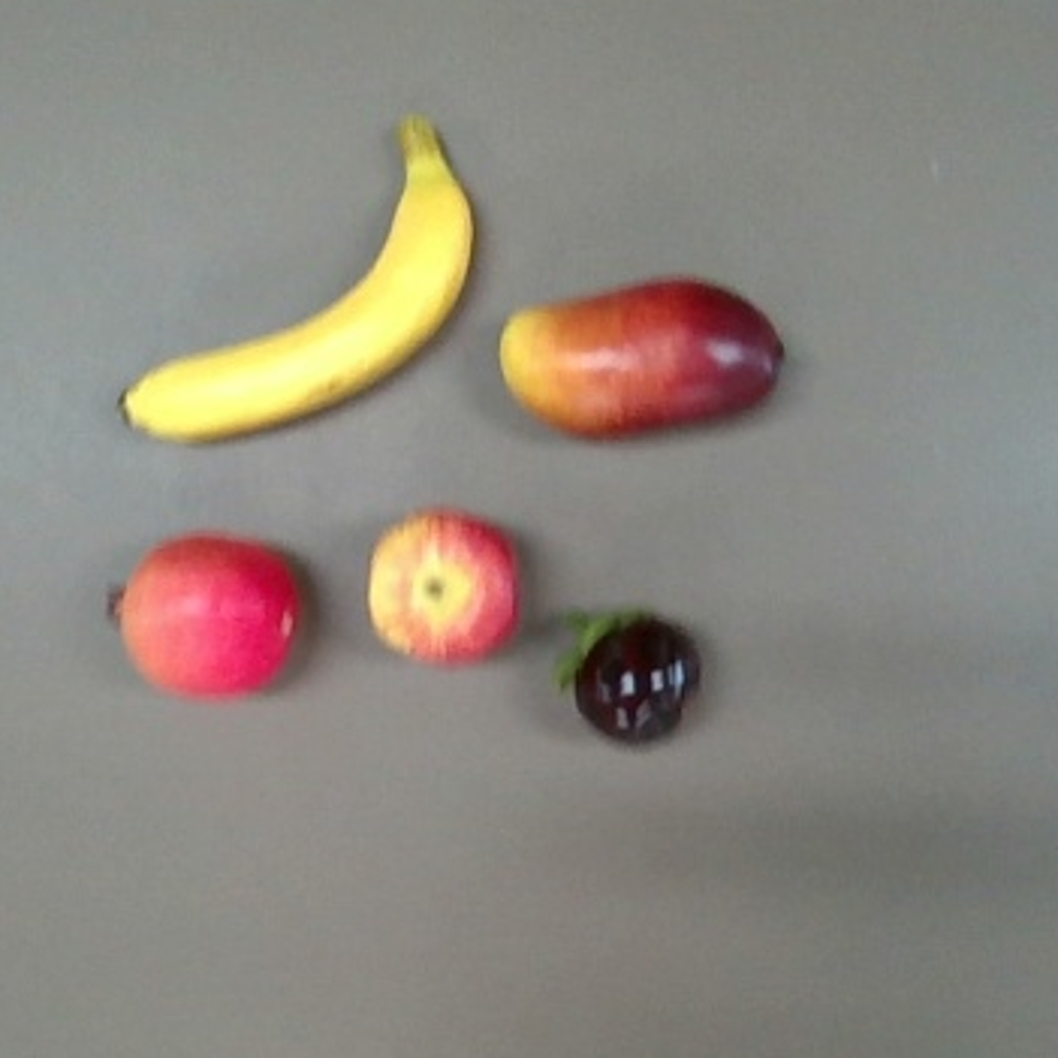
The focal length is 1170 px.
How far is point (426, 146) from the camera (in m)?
0.525
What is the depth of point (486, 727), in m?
0.579
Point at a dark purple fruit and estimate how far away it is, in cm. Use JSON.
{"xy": [628, 670], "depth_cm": 51.9}
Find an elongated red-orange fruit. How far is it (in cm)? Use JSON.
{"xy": [670, 351], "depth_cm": 49.2}
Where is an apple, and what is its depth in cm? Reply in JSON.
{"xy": [441, 595], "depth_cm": 50.6}
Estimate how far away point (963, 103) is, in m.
0.521
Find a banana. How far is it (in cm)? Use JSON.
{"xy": [254, 384], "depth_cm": 52.5}
